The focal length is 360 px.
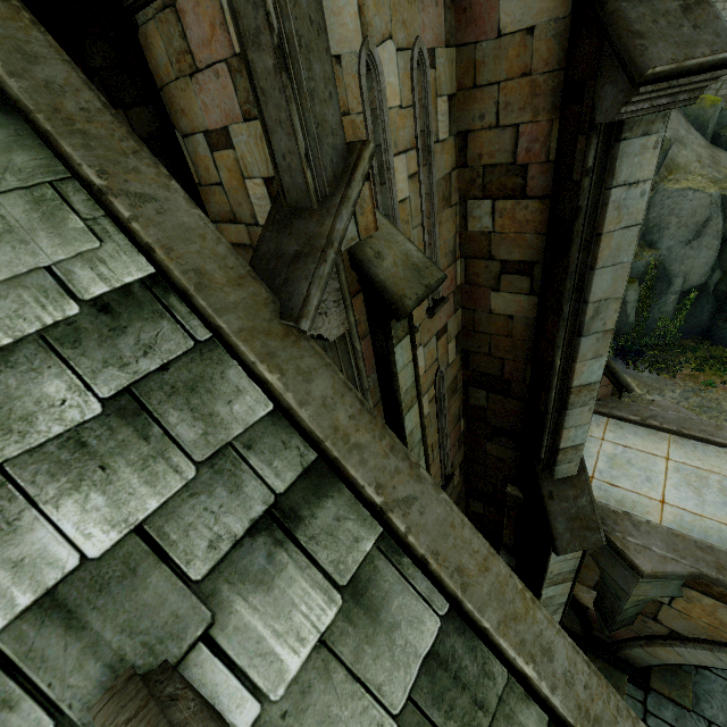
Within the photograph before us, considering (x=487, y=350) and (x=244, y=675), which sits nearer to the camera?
(x=244, y=675)

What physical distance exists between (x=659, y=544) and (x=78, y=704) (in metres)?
8.73

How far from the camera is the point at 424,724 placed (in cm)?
255

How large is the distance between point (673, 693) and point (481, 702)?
397 inches

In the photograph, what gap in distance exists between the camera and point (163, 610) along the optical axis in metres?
2.06

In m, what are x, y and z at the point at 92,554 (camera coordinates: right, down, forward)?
(-1.49, 1.06, 2.00)

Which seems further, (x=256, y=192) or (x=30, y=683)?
(x=256, y=192)

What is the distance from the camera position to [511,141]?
4.66 metres

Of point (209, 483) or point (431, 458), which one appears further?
point (431, 458)

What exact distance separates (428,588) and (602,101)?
4794 millimetres

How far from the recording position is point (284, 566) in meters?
2.46

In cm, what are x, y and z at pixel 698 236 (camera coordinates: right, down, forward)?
(1634, -618, 1775)

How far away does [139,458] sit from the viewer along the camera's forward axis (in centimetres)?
226

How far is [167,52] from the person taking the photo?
11.4ft

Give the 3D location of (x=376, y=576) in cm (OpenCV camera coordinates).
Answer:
(10, 161, 275)

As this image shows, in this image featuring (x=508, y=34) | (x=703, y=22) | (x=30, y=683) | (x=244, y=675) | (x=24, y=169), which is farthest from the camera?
(x=508, y=34)

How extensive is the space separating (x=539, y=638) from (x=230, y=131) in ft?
17.8

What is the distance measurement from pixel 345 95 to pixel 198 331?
246 centimetres

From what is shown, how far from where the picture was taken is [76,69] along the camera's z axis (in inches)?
113

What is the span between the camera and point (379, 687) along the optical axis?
2484 millimetres

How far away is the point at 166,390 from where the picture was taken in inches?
97.4

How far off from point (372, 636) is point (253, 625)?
867 mm

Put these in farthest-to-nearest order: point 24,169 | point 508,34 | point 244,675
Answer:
point 508,34 → point 24,169 → point 244,675
